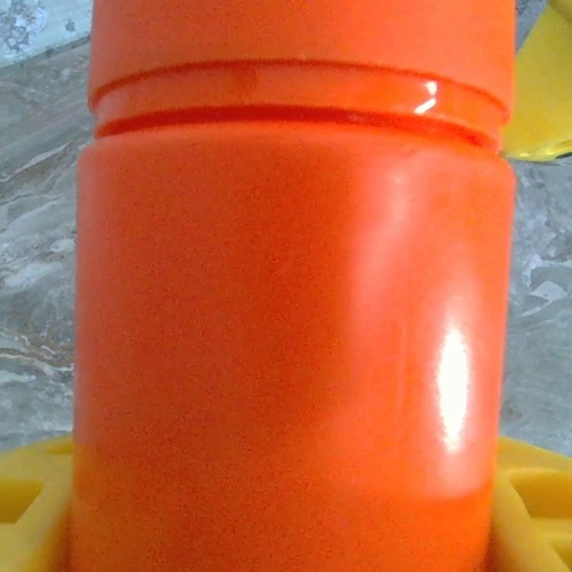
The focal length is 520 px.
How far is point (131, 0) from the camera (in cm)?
5.2
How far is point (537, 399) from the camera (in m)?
0.377
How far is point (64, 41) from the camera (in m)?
0.520
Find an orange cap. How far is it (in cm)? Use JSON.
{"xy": [417, 8], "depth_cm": 4.9}
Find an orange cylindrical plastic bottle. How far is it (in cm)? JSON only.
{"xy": [295, 184], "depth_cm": 4.7}
